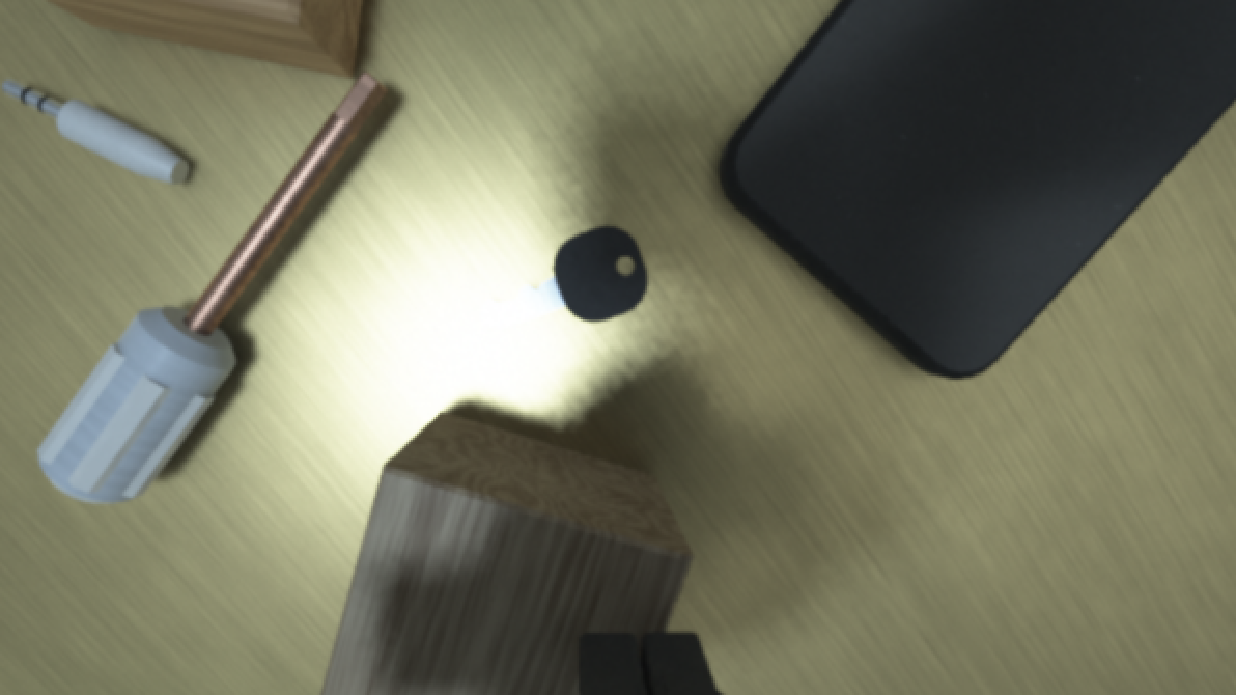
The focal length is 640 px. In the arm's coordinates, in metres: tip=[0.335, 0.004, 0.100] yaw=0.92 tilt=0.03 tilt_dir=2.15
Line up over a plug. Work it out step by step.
Plug: pixel (104, 135)
Going straight down, the gripper lands at: (635, 652)
Gap right in the image ~ -0.102 m
Gap up in the image ~ 0.091 m
Image right, in the arm's axes = (cos(yaw), sin(yaw)) = (cos(0.92), sin(0.92)) = (0.606, 0.796)
Image up, in the arm's axes = (-sin(yaw), cos(yaw)) = (-0.796, 0.606)
Move = gap right * image right + gap up * image up = -0.102 * (0.606, 0.796) + 0.091 * (-0.796, 0.606) = (-0.134, -0.026) m
Goal = tip + move = (0.335, 0.004) + (-0.134, -0.026) = (0.201, -0.022) m
Distance to move = sqrt((-0.134)**2 + (-0.026)**2) = 0.136 m
Lined up already (within 0.02 m)? 0.136 >= 0.02, so no
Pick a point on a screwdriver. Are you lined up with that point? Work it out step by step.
Screwdriver: pixel (181, 345)
Going straight down, the gripper lands at: (635, 652)
Gap right in the image ~ -0.085 m
Gap up in the image ~ 0.049 m
Image right, in the arm's axes = (cos(yaw), sin(yaw)) = (cos(0.92), sin(0.92)) = (0.606, 0.796)
Image up, in the arm's axes = (-sin(yaw), cos(yaw)) = (-0.796, 0.606)
Move = gap right * image right + gap up * image up = -0.085 * (0.606, 0.796) + 0.049 * (-0.796, 0.606) = (-0.091, -0.038) m
Goal = tip + move = (0.335, 0.004) + (-0.091, -0.038) = (0.244, -0.034) m
Distance to move = sqrt((-0.091)**2 + (-0.038)**2) = 0.099 m
Lined up (within 0.02 m)? 0.099 >= 0.02, so no
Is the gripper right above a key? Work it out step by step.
Key: pixel (581, 281)
Going straight down, the gripper lands at: (635, 652)
Gap right in the image ~ -0.007 m
Gap up in the image ~ 0.060 m
Image right, in the arm's axes = (cos(yaw), sin(yaw)) = (cos(0.92), sin(0.92)) = (0.606, 0.796)
Image up, in the arm's axes = (-sin(yaw), cos(yaw)) = (-0.796, 0.606)
Move = gap right * image right + gap up * image up = -0.007 * (0.606, 0.796) + 0.060 * (-0.796, 0.606) = (-0.052, 0.031) m
Goal = tip + move = (0.335, 0.004) + (-0.052, 0.031) = (0.283, 0.035) m
Distance to move = sqrt((-0.052)**2 + 0.031**2) = 0.061 m
Lined up (within 0.02 m)? 0.061 >= 0.02, so no
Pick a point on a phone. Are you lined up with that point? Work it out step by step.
Phone: pixel (1019, 100)
Going straight down, the gripper lands at: (635, 652)
Gap right in the image ~ 0.082 m
Gap up in the image ~ 0.095 m
Image right, in the arm's axes = (cos(yaw), sin(yaw)) = (cos(0.92), sin(0.92)) = (0.606, 0.796)
Image up, in the arm's axes = (-sin(yaw), cos(yaw)) = (-0.796, 0.606)
Move = gap right * image right + gap up * image up = 0.082 * (0.606, 0.796) + 0.095 * (-0.796, 0.606) = (-0.026, 0.123) m
Goal = tip + move = (0.335, 0.004) + (-0.026, 0.123) = (0.309, 0.127) m
Distance to move = sqrt((-0.026)**2 + 0.123**2) = 0.126 m
Lined up (within 0.02 m)? 0.126 >= 0.02, so no
